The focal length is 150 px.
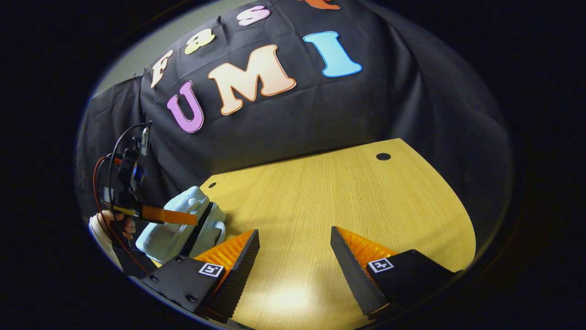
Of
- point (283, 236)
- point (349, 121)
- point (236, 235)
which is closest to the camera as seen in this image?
point (283, 236)

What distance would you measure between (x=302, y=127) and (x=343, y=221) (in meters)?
0.462

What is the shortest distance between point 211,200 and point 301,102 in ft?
2.077

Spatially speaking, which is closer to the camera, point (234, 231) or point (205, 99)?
point (234, 231)

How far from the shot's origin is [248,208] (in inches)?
18.70

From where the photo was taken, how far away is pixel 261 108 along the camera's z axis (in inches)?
22.97

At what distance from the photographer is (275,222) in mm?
383

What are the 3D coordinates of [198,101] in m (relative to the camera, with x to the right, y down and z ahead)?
(-0.493, -0.407, 0.572)

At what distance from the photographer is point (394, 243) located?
8.21 inches

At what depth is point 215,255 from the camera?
0.284 ft

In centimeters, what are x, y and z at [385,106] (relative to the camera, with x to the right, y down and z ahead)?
(40.9, -32.0, 49.5)

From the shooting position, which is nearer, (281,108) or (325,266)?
(325,266)

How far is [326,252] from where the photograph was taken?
257 millimetres

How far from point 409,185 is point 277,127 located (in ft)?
1.869

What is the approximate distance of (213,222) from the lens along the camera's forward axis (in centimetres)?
35.8

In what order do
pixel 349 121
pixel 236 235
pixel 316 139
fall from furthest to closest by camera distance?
pixel 316 139, pixel 349 121, pixel 236 235

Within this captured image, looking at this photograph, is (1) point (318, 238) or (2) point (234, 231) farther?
(2) point (234, 231)

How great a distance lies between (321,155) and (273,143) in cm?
22.8

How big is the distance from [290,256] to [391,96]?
75.6cm

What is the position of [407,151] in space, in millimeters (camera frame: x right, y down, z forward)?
(455, -82, 453)

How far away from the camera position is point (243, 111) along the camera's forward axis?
0.597 meters

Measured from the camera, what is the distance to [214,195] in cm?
62.9

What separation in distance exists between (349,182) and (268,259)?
33.9cm
